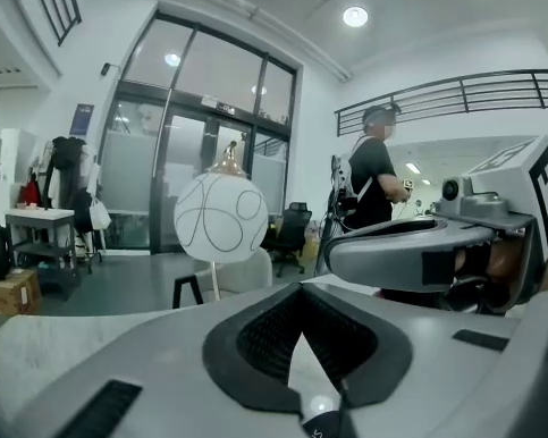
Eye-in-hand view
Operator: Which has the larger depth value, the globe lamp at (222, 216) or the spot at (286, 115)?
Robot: the spot at (286, 115)
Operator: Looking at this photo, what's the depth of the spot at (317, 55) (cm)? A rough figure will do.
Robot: roughly 286 centimeters
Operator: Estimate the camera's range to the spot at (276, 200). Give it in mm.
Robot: roughly 3664 millimeters
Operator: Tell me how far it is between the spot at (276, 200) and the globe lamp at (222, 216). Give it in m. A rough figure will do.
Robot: roughly 3.50 meters
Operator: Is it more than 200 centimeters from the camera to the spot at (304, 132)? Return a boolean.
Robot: true
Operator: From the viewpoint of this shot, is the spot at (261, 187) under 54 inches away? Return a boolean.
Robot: false
